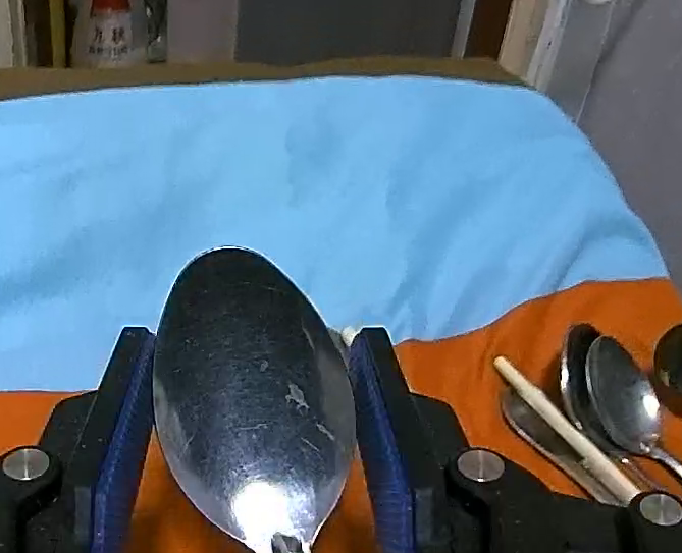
Query: Can you estimate how far the large steel spoon at 256,397 is from the chopstick at 562,433? (in cm) No need to be exact. Tell me briefly.
Result: 13cm or so.
Query: How far away does the light blue cloth at 144,204 sit from the point where this was shot? (in cm) No need to be exact. Tell me briefly.
Result: Estimated at 23cm.
Query: distance camera the spot at 12,16
(in cm) No need to be exact. Tell me briefly.
Result: Maybe 56cm.
Query: distance from camera to the spot at 382,324? (in cm) No need to be exact. Tell me briefly.
Result: Close to 22cm.
Query: what depth is the large steel spoon at 256,397 at
(in cm) No need to be exact. Tell me briefly.
Result: Roughly 11cm.
Query: What's the range from the camera to the spot at 491,172? (in cm) No need to be exact. Tell me briefly.
Result: 29cm or so.
Query: Which is at a greater distance from the camera, the chopstick at 562,433 or the spot at 494,494? Tell me briefly.
Result: Looks like the chopstick at 562,433.
Query: How far is the spot at 543,140 beyond the spot at 204,162 as seen from the camera? (in cm) No need to be exact. Tell me briefly.
Result: Just about 7cm.
